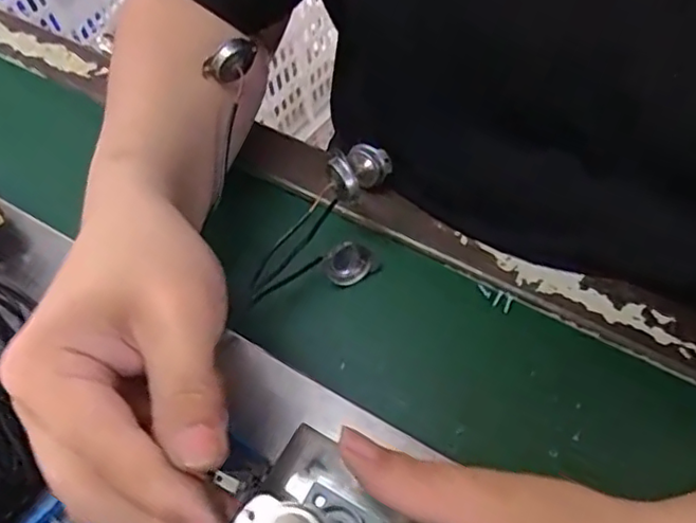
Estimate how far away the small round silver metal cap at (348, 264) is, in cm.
37.4
